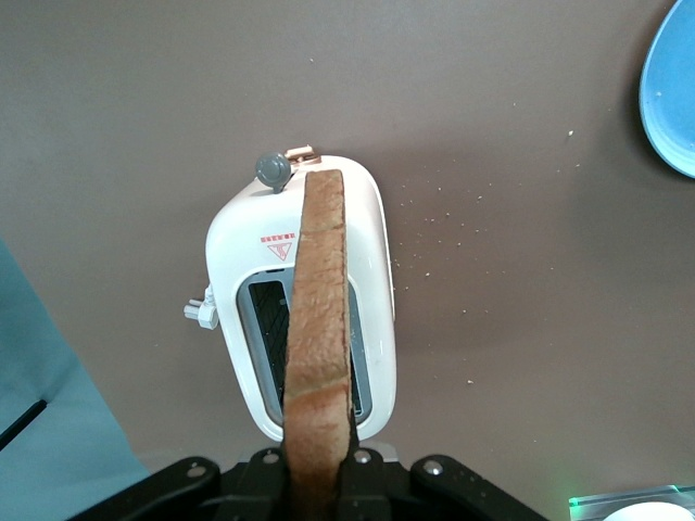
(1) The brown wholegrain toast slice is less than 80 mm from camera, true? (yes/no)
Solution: no
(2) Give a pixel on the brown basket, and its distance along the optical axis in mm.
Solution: This photo doesn't show any brown basket.
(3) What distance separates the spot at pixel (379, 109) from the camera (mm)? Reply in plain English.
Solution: The spot at pixel (379, 109) has a depth from the camera of 404 mm.
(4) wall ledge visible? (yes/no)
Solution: no
